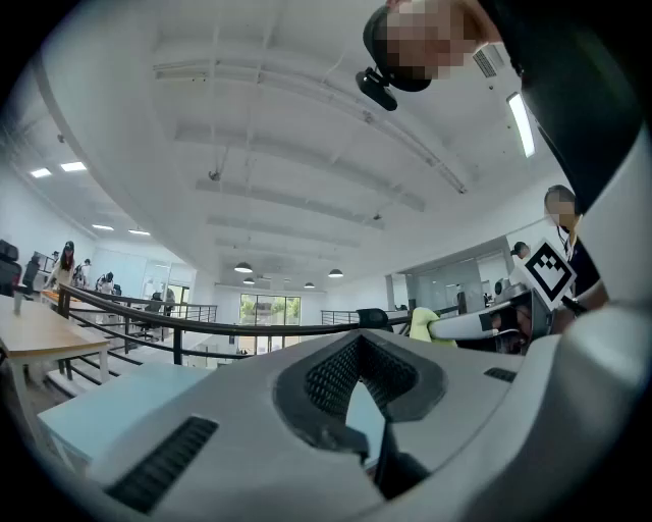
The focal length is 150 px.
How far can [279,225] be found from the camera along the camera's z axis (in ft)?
15.450

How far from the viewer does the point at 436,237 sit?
348.6cm

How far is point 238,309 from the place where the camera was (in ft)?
20.351

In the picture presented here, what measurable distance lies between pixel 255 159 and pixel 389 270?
4.796 metres

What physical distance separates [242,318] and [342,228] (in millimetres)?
5660

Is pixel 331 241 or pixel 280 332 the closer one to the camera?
pixel 280 332

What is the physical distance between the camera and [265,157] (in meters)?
2.533

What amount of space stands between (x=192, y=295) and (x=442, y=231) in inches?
301.03

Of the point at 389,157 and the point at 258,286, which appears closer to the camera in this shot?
the point at 389,157

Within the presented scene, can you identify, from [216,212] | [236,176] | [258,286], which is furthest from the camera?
[258,286]

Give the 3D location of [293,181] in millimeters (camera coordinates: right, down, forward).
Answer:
(-651, -1700, 3244)

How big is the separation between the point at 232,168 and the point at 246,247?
324.0cm

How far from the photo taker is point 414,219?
4.114 meters

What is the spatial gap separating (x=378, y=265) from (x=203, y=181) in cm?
567.9

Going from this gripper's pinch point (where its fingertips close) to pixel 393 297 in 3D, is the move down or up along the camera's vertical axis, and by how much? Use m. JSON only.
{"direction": "down", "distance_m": 1.366}

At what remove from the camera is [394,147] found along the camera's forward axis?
223.7cm

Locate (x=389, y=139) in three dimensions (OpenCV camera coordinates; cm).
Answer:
(104.0, -182.5, 191.6)

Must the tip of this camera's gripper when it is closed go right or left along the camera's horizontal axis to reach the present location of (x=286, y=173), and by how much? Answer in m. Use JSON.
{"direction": "left", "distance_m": 0.775}

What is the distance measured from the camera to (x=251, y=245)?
5.418 m

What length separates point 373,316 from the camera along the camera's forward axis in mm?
1251

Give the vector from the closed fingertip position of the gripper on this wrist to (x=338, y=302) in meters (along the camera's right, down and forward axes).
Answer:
(0.685, 1.915, 6.296)

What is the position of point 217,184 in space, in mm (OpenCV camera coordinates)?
(-2442, -1692, 2952)

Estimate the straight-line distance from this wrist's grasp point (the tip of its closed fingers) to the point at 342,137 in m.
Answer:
2.961

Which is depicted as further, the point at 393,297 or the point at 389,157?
the point at 393,297

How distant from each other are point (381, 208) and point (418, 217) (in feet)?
3.784

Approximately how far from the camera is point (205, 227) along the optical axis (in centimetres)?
415.3

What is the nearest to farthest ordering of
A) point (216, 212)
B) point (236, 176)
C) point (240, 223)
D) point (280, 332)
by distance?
point (280, 332) < point (236, 176) < point (216, 212) < point (240, 223)
